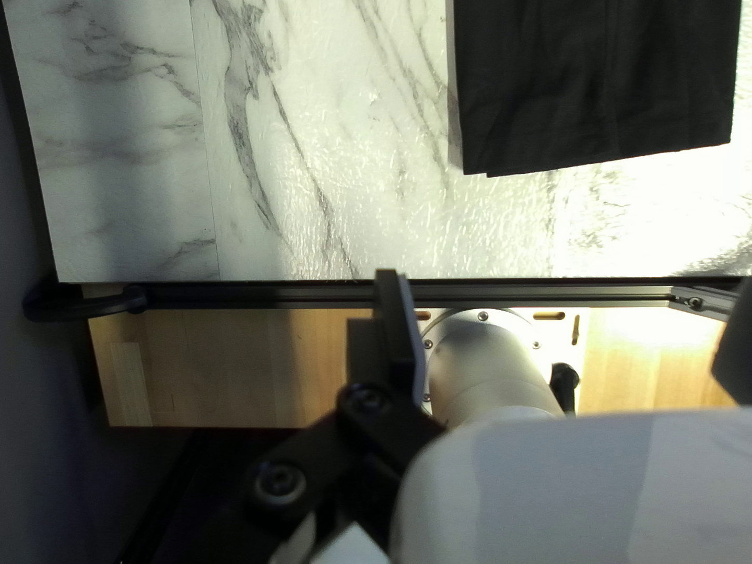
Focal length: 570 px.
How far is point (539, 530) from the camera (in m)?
0.064
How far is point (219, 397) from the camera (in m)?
0.577
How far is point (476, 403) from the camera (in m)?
0.377
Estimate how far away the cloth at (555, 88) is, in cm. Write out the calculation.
Actual size ≈ 20.2 cm
Opposite edges: (457, 88), (733, 88)
Apparent size = 733 - 457 = 276 px
Distance = focal length * actual size / apparent size = 570 * 20.2 / 276 = 41.7 cm
